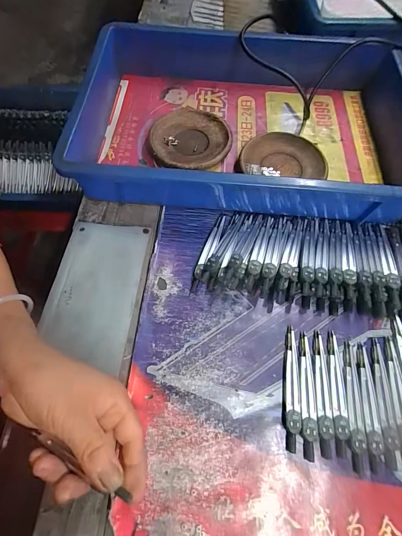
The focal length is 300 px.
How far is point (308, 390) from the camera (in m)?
0.285
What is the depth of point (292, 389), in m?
0.288
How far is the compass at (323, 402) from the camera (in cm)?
29.0
